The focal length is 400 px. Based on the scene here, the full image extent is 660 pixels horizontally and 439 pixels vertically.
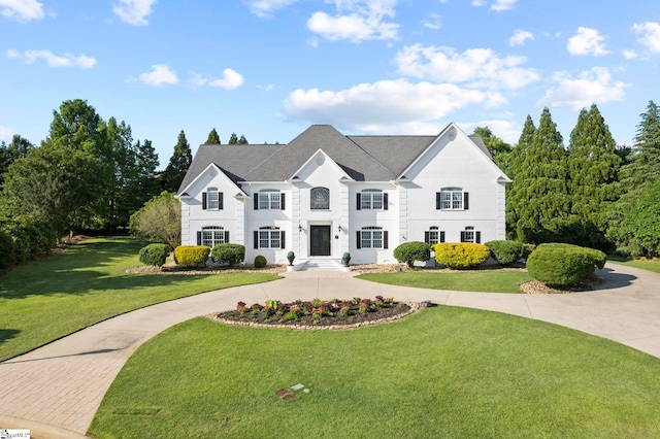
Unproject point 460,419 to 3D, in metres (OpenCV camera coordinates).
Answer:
(2.29, 3.52, 6.96)

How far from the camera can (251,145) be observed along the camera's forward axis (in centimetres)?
3181

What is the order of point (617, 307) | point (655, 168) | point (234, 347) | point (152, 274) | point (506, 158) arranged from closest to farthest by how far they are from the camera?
1. point (234, 347)
2. point (617, 307)
3. point (152, 274)
4. point (655, 168)
5. point (506, 158)

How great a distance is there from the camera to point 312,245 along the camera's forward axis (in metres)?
27.4

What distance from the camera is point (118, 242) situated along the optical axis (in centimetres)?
4253

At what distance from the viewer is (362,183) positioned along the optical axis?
27.6m

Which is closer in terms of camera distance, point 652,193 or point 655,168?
point 652,193

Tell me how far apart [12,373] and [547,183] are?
123 ft

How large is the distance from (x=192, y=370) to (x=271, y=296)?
310 inches

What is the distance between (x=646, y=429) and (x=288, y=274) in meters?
18.0

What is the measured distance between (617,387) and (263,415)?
7.05 m

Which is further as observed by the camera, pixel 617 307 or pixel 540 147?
pixel 540 147

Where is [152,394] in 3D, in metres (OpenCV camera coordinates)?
(-3.65, 3.59, 8.13)

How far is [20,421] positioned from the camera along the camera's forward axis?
7.29 meters

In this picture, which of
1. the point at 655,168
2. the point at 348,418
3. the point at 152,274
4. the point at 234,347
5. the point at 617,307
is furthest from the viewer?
the point at 655,168

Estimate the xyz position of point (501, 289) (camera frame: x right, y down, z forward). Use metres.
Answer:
(7.73, 3.14, 17.84)

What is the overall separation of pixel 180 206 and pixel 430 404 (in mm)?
25983

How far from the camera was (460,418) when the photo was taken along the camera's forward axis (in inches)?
275

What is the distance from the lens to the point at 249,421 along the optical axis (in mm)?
7031

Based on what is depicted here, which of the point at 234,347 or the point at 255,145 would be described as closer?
the point at 234,347

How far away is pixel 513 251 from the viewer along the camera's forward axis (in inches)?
949

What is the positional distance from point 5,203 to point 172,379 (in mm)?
37786

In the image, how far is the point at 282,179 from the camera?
27734 millimetres
